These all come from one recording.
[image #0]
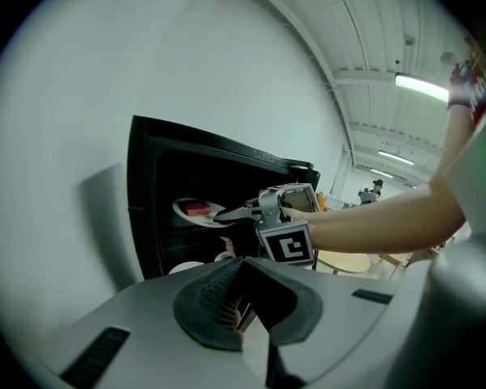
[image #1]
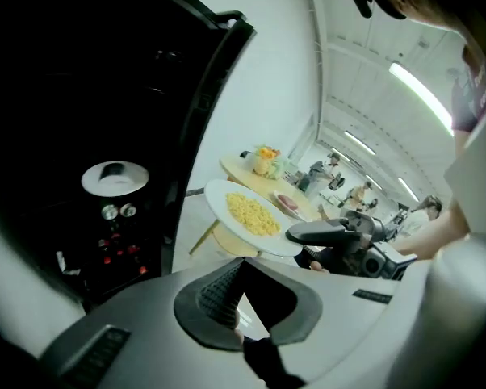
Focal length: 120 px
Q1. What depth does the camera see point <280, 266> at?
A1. Point <280, 266> sits about 3.3 in away.

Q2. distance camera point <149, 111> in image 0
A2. Estimated at 17.7 in.

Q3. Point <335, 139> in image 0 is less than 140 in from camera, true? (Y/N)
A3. Y

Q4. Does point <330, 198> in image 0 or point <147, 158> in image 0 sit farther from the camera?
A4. Point <330, 198> in image 0 is further away.

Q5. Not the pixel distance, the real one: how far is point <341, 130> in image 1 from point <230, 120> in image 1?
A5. Estimated: 175.3 in.

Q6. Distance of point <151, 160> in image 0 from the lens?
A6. Roughly 4.7 in.

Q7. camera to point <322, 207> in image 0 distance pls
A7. Close to 82.2 in.

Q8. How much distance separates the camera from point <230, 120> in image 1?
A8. Its depth is about 41.6 in.

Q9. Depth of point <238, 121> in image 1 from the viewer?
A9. Around 45.2 in.

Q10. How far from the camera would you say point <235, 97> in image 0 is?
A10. It's about 27.7 in away.

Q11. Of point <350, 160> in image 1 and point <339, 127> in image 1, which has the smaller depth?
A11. That's point <339, 127> in image 1.

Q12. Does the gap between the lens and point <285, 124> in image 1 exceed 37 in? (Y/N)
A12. Y

